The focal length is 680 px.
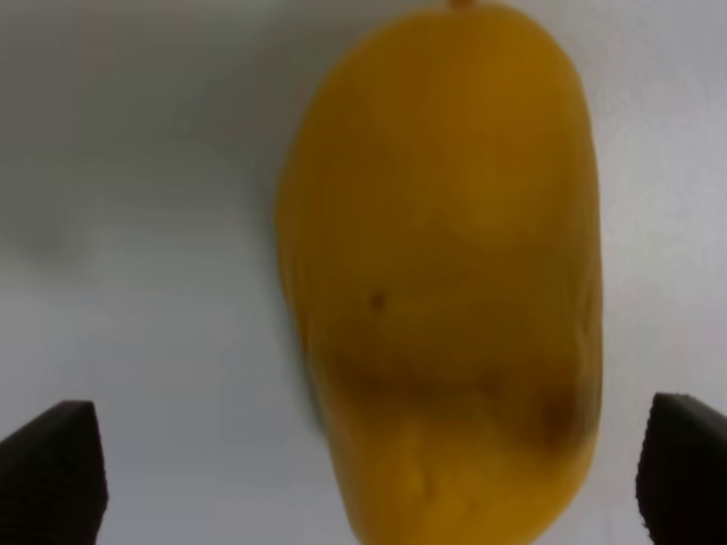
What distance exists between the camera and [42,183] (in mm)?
166

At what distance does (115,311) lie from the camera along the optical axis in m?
0.178

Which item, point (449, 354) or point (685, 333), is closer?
point (449, 354)

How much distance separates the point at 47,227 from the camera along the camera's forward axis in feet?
0.560

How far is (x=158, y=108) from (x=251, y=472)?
103mm

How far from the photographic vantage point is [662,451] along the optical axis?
0.371 feet

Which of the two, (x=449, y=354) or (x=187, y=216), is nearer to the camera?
(x=449, y=354)

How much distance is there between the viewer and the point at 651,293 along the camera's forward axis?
0.168 meters

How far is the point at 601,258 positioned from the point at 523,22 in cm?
6.0

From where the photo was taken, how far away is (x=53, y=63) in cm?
15.5

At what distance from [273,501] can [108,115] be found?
0.376 ft

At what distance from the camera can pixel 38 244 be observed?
0.172m

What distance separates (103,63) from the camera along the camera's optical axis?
0.507ft

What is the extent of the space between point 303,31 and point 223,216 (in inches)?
1.86

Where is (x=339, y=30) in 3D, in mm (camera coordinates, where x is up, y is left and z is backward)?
(53, 5, -149)

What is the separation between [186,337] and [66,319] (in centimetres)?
3.1

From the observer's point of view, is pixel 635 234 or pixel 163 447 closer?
pixel 635 234

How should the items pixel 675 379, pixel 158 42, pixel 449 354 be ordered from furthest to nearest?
1. pixel 675 379
2. pixel 158 42
3. pixel 449 354

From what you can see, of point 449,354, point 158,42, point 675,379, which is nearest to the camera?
point 449,354

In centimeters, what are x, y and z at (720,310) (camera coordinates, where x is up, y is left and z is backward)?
(-0.8, -8.8, -16.8)

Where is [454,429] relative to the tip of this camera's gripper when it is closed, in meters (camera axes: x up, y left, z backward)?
(0.001, -0.014, -0.015)

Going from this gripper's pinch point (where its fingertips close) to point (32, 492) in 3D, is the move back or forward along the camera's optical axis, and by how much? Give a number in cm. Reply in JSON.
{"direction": "back", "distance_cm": 2.6}

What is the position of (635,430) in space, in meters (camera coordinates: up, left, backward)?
(-0.041, -0.073, -0.183)

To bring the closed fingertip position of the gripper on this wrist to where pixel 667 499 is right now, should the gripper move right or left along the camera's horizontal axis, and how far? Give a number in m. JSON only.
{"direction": "right", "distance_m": 0.045}

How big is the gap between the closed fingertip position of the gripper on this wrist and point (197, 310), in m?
0.077

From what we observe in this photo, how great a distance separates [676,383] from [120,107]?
0.499 ft

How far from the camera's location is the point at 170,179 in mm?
164
